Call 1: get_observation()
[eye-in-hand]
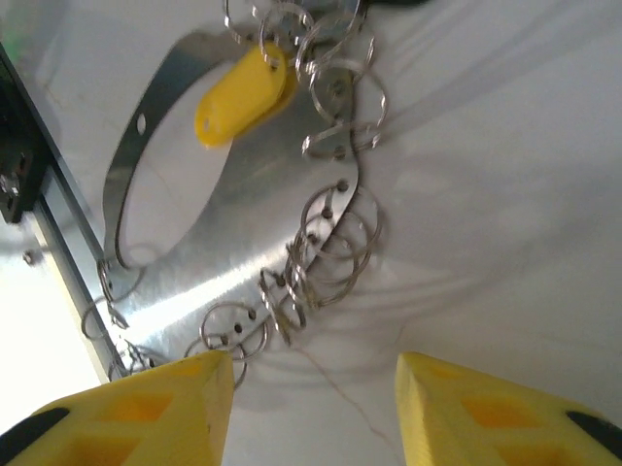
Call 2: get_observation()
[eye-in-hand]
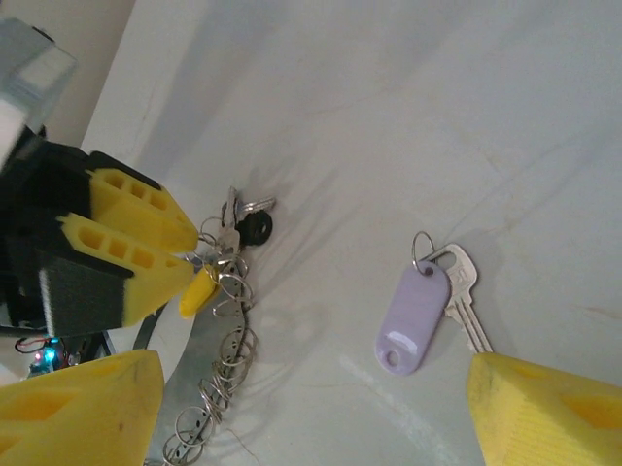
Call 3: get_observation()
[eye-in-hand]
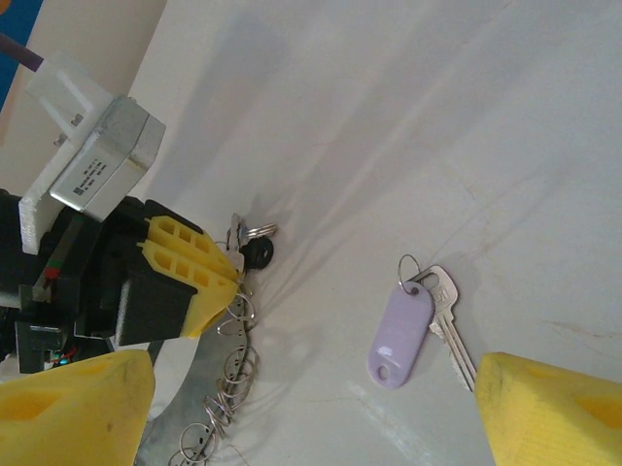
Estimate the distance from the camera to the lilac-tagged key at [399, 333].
6.7 inches
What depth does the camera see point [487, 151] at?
6.5 inches
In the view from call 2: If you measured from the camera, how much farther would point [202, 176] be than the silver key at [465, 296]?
6.2 inches
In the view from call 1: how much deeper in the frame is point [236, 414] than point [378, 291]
1.4 inches
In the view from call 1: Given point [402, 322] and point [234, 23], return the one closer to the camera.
point [402, 322]
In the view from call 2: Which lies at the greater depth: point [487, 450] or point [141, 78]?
point [141, 78]
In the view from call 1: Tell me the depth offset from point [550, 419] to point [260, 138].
2.8 inches
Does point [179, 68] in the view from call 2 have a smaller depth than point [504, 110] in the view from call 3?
no
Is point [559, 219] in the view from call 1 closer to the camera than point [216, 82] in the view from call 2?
yes
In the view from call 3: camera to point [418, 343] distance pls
6.4 inches
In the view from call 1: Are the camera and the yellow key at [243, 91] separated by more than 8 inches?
no
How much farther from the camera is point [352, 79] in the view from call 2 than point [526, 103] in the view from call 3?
2.1 inches
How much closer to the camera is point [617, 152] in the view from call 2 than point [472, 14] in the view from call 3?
2.6 inches
